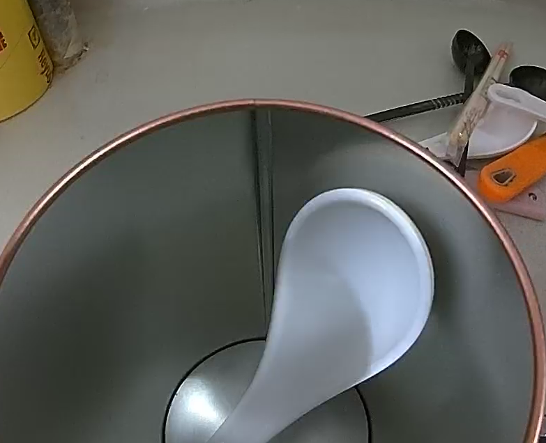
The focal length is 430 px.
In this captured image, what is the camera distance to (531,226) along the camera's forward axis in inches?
8.99

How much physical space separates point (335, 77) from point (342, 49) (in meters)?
0.04

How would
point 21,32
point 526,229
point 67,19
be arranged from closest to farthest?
point 526,229 < point 21,32 < point 67,19

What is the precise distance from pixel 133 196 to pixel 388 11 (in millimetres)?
362

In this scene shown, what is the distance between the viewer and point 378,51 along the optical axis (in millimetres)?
327

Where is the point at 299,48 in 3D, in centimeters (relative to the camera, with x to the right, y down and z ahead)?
(2.2, -14.2, 33.2)

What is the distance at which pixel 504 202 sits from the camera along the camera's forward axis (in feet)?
0.72

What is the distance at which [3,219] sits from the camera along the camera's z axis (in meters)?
0.24

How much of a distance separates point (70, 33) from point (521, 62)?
40.8 cm

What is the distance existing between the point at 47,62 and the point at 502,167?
14.01 inches

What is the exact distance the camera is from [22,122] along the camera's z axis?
0.30 m

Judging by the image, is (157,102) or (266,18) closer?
(157,102)

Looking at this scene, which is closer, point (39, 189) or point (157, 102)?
point (39, 189)

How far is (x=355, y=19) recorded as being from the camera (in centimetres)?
35.7

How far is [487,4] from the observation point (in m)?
0.38

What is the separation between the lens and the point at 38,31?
0.30m

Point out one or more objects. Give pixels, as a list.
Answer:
- steel utensil canister (120, 266)
- white plastic spoon (351, 273)

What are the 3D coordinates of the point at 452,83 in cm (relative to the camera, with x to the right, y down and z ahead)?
(14.2, -10.8, 30.4)
